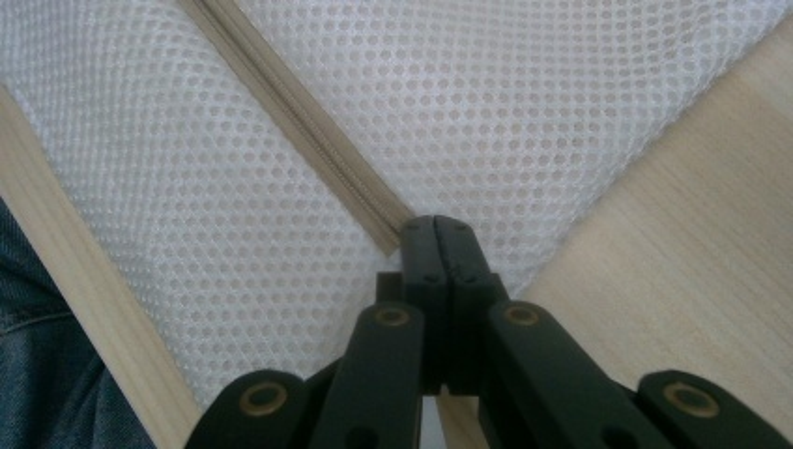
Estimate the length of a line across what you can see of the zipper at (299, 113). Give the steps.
Real size ≈ 1.3 cm
Opposite edges: (282, 129), (314, 102)
Size in the image = √((314 - 282)² + (129 - 102)²) = 42 px
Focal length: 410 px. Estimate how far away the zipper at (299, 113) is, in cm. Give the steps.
Distance from the camera = focal length · real size / size in the image = 410 · 1.3 / 42 = 12.7 cm
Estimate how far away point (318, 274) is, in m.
0.102
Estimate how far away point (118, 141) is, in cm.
12.2
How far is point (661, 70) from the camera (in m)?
0.109
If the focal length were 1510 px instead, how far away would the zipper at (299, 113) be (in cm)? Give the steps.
Distance from the camera = focal length · real size / size in the image = 1510 · 1.3 / 42 = 46.7 cm
